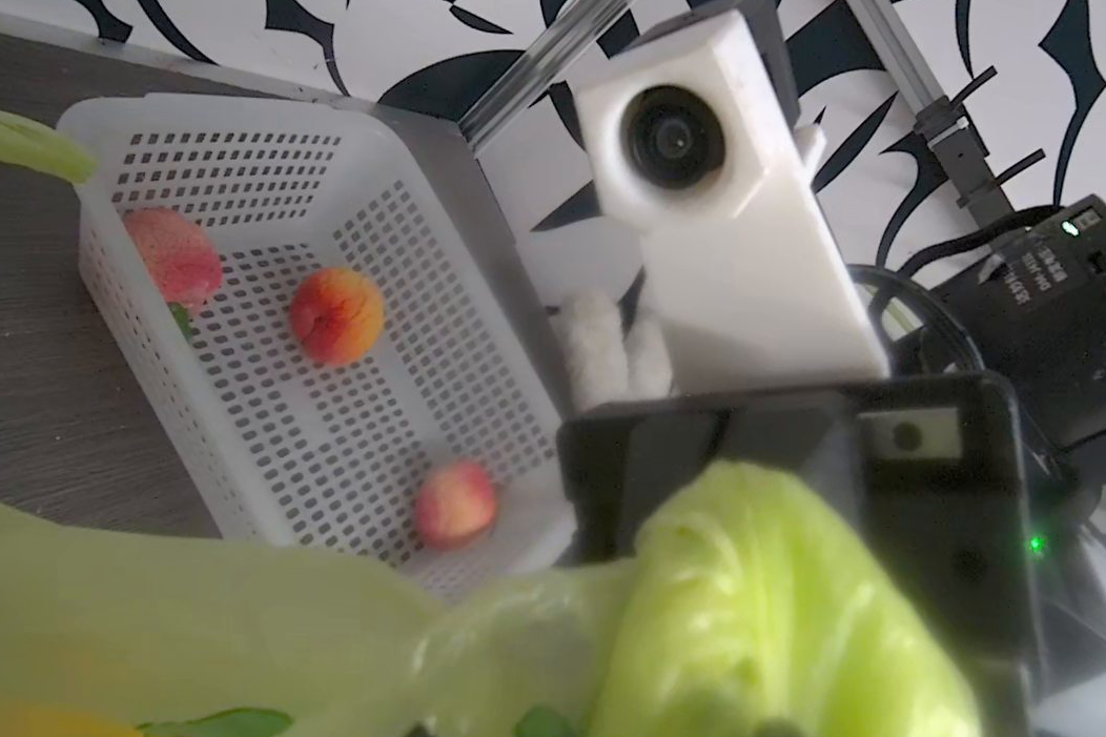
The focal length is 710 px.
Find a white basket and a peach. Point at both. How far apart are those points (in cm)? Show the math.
White basket: at (313, 448), depth ≈ 51.1 cm
Peach: at (334, 312), depth ≈ 51.4 cm
Offset across the image ≈ 9.3 cm
Depth offset = 51.4 - 51.1 = 0.3 cm
Distance = sqrt(offset across the image^2 + depth offset^2) = sqrt(9.3^2 + 0.3^2) = 9.3 cm
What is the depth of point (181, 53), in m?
0.612
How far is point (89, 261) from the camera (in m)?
0.416
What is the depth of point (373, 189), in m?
0.585
